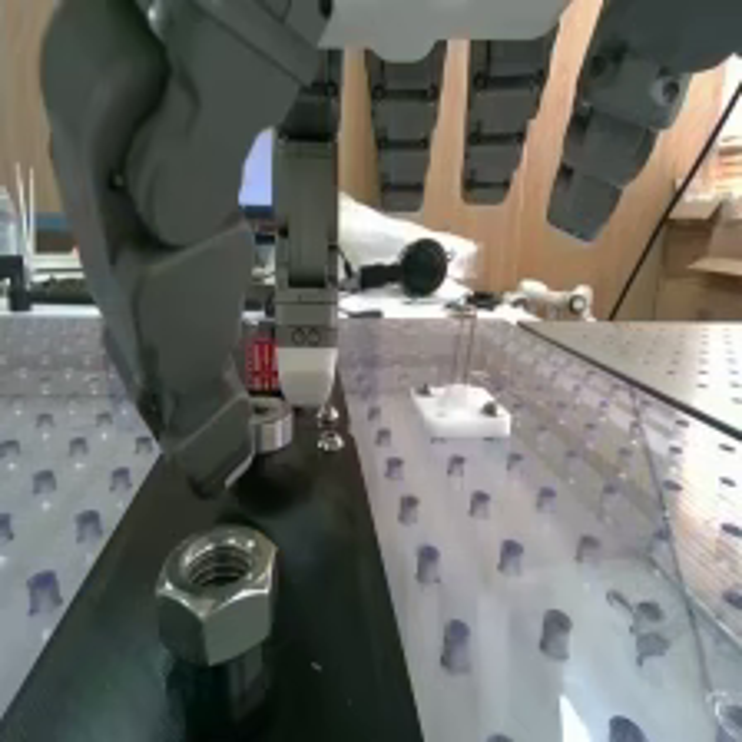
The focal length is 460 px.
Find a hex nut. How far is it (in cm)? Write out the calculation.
Location: (213, 594)
Edge pixels: (157, 596), (273, 596)
Apparent span = 273 - 157 = 116 px
Real span ~ 1.8 cm
Depth = focal length * real span / apparent span = 460 * 1.8 / 116 = 7.1 cm
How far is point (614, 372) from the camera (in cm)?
30.4
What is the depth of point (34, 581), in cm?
11.1
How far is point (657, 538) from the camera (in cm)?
13.7
